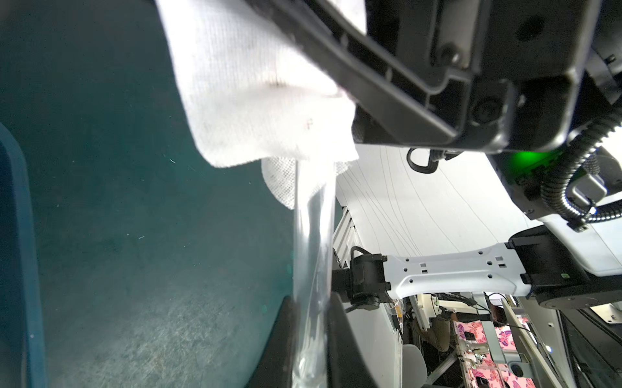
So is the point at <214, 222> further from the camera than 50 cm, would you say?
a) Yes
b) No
b
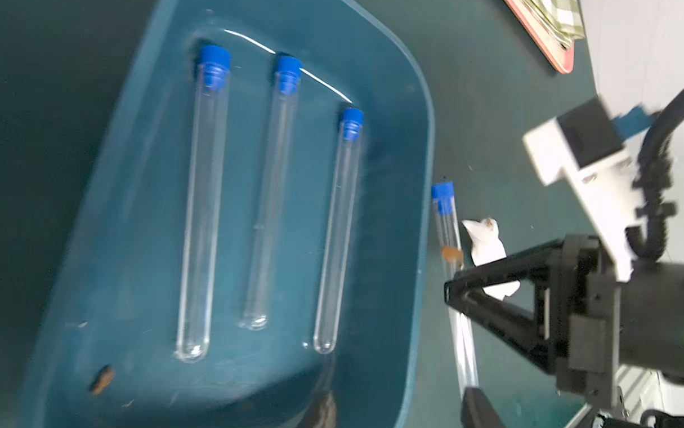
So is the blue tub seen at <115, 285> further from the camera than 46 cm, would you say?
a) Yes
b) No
b
